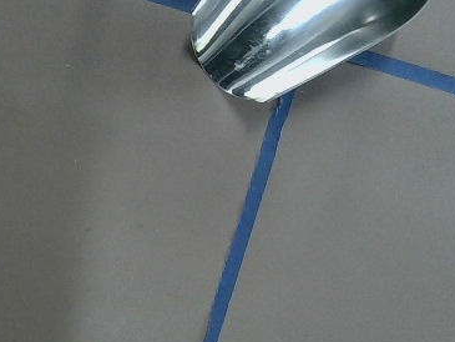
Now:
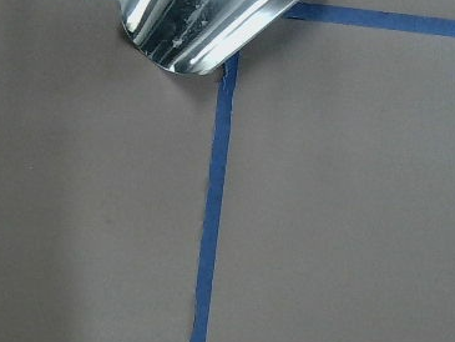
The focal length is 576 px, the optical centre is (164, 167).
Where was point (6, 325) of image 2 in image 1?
[22, 308]
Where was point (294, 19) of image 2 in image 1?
[356, 65]
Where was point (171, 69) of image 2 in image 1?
[229, 90]
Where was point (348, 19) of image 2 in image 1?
[406, 74]
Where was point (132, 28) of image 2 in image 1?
[200, 45]
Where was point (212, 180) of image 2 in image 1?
[247, 204]
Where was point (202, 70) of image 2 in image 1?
[260, 98]
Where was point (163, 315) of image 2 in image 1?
[176, 326]
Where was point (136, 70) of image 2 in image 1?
[195, 86]
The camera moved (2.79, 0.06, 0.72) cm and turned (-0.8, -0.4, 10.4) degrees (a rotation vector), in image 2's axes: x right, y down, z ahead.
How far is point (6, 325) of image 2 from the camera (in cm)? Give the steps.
In image 1: (22, 308)
Lens distortion: small
With the camera's turn undone = (22, 308) rotated by (0.8, 0.4, -10.4) degrees = (54, 322)
Disparity in x = 54 − 6 = 48 px
Pixels from centre = 54 − 164 = -110 px
Depth = (focal length × move right − pixels from centre × move ahead) ÷ disparity = (576 × 2.79 − (-110) × 0.72) ÷ 48 = (1607.04 − (-79.2)) ÷ 48 = 1686.24 ÷ 48 = 35.1 cm
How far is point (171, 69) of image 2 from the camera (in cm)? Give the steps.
In image 1: (229, 90)
Lens distortion: small
With the camera's turn undone = (229, 90) rotated by (0.8, 0.4, -10.4) degrees = (217, 71)
Disparity in x = 217 − 171 = 46 px
Pixels from centre = 217 − 164 = 53 px
Depth = (focal length × move right − pixels from centre × move ahead) ÷ disparity = (576 × 2.79 − 53 × 0.72) ÷ 46 = (1607.04 − 38.16) ÷ 46 = 1568.88 ÷ 46 = 34.1 cm
